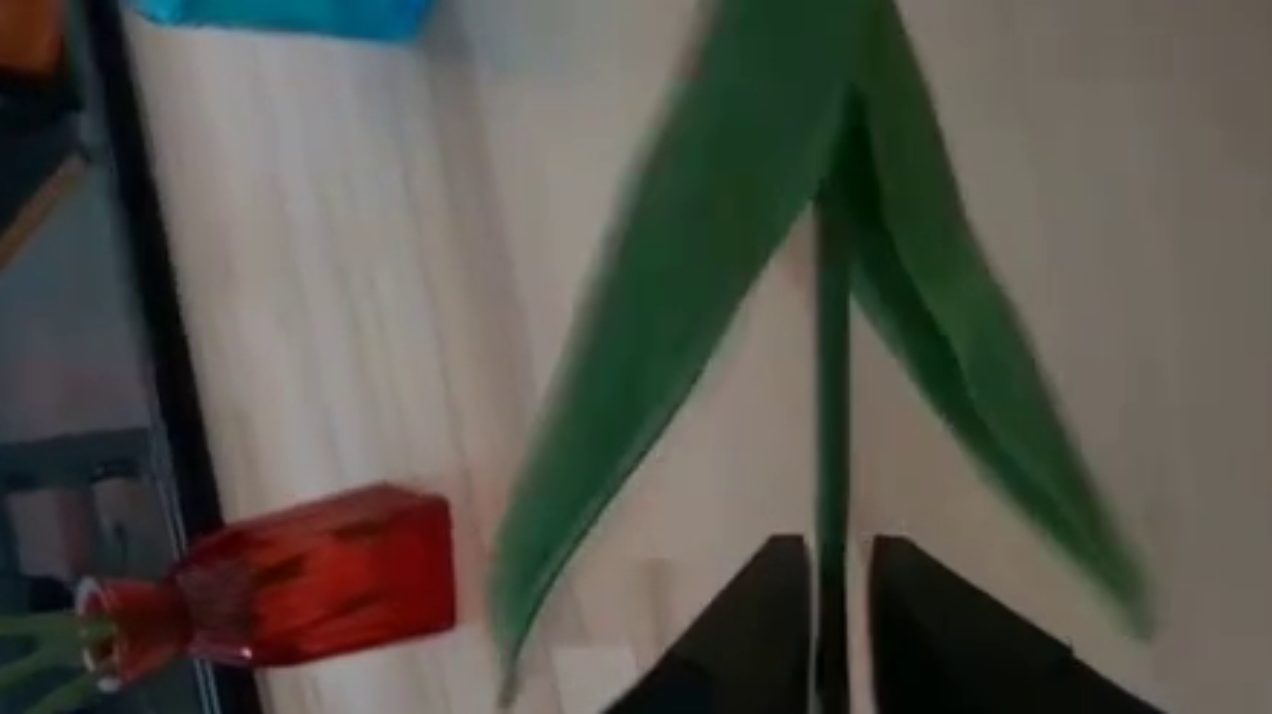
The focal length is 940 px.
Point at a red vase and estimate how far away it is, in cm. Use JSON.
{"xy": [316, 579], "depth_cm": 31.6}
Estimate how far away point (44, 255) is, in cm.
297.3
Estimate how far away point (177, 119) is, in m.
0.461
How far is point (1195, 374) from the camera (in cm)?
18.4
